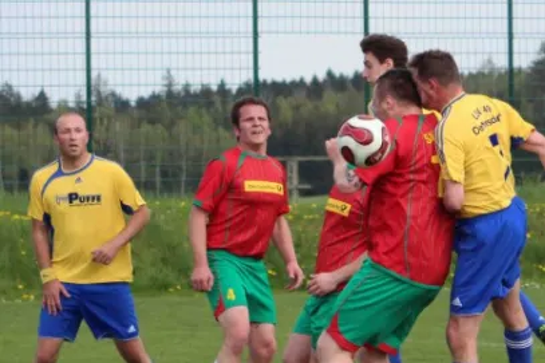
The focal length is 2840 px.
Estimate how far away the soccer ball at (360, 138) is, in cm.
1291.1
